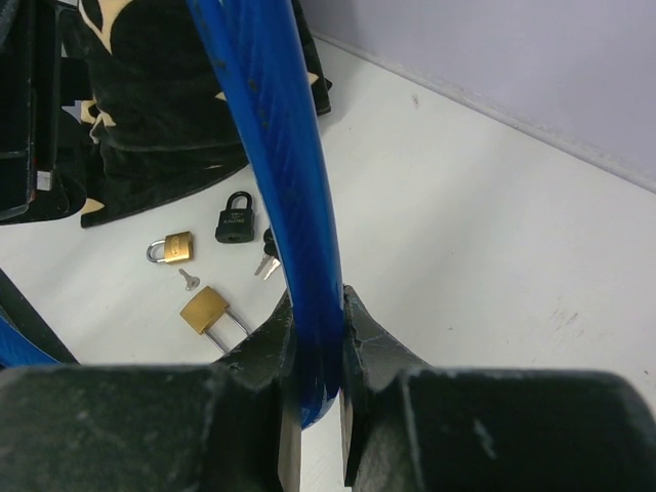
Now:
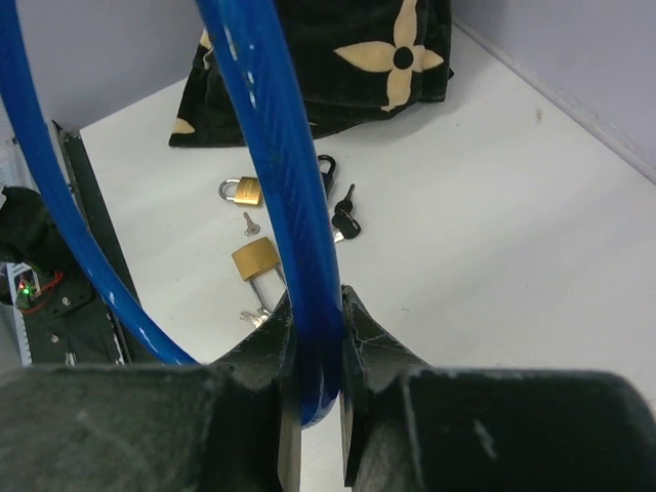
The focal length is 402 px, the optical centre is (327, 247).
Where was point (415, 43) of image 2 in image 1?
hidden
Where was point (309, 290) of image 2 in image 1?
on the gripper
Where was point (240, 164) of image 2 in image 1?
[160, 225]
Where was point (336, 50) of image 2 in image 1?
[217, 96]
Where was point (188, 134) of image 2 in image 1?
[98, 211]
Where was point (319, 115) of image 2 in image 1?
[221, 156]
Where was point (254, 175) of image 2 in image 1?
[177, 231]
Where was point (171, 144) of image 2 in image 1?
[83, 225]
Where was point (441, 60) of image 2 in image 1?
[316, 77]
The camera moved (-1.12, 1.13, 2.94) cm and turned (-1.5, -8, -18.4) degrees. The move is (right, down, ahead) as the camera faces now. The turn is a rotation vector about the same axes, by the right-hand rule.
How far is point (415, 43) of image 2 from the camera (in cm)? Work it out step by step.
Match in image 1: hidden, so can't triangulate
Estimated depth: about 54.7 cm
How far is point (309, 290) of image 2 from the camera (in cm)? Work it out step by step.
Match in image 1: it moves with the camera, so can't triangulate
Estimated depth: about 9.5 cm
